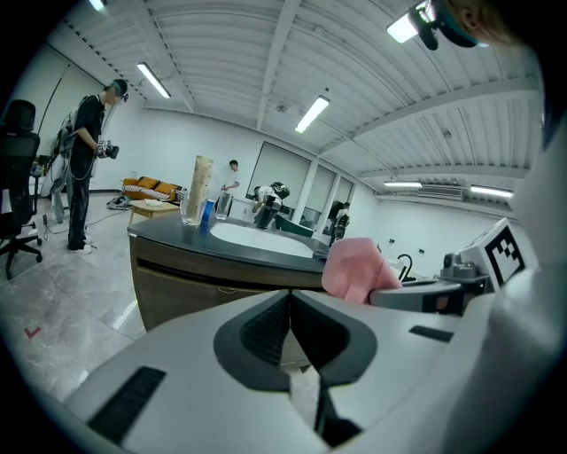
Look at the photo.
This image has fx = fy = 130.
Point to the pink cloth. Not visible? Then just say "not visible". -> [355, 270]
